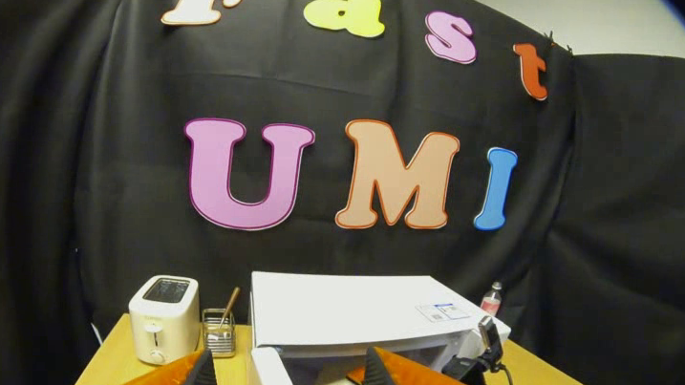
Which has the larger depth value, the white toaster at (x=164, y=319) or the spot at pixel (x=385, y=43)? the spot at pixel (x=385, y=43)
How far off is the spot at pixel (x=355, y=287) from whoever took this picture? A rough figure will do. about 52 centimeters
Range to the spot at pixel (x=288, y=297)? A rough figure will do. about 43 centimeters
